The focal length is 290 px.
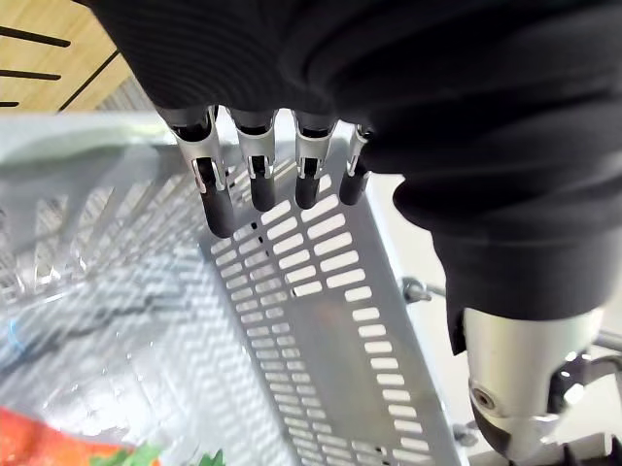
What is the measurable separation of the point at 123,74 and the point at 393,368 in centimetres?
75.7

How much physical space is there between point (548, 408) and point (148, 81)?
6.33 inches

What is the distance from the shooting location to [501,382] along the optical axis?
0.356 ft

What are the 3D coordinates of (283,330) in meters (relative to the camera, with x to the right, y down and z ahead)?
(-0.035, 0.085, 0.286)

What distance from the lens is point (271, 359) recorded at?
31.2 centimetres

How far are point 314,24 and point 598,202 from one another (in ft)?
0.197

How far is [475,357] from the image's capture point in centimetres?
10.8

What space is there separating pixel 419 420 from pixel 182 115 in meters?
0.261

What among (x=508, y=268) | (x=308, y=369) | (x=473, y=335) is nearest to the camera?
(x=508, y=268)

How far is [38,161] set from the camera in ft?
0.319

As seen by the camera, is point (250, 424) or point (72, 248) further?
point (250, 424)

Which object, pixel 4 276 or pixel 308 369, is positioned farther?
pixel 308 369

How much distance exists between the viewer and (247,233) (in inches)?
10.74

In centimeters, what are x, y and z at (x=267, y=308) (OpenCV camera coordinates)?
(-5.1, 6.4, 28.9)

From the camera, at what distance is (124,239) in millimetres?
205

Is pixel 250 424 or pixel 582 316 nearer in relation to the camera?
pixel 582 316

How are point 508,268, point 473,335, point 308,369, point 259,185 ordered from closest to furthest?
point 508,268, point 473,335, point 259,185, point 308,369

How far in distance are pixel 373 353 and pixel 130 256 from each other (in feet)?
0.712

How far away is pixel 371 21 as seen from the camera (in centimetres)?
4.4

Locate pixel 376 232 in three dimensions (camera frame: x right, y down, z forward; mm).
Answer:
(41, -8, 209)

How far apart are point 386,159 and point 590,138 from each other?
0.034 metres

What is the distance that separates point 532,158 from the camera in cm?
4.9

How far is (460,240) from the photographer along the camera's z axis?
66 millimetres
